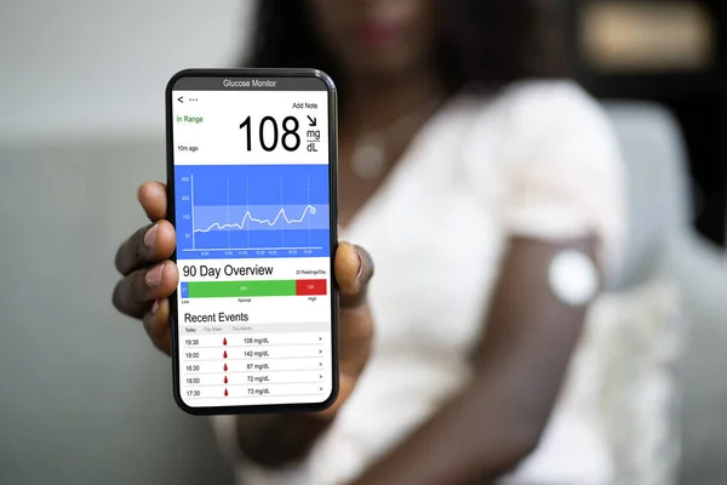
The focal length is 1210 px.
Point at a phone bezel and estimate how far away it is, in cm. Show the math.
Pixel: (332, 240)
Opposite edges: (259, 412), (262, 70)
Size in pixels = √((262 − 259)² + (412 − 70)²) = 342 px
Physical size ≈ 15.0 cm
Distance = focal length × physical size ÷ size in pixels = 1210 × 15.0 ÷ 342 = 53.1 cm
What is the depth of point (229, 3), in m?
0.674
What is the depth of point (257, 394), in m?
0.528
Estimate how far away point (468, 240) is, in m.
0.769
